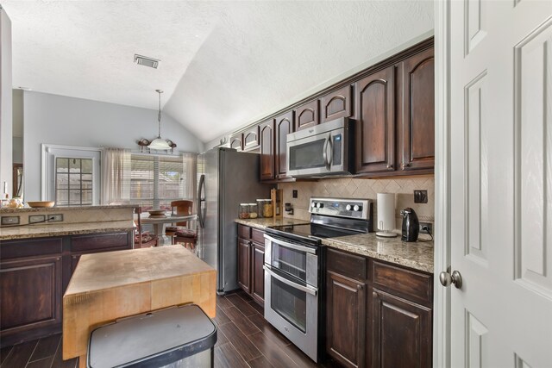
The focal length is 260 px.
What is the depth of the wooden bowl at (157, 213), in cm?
387.9
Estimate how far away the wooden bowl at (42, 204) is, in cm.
255.3
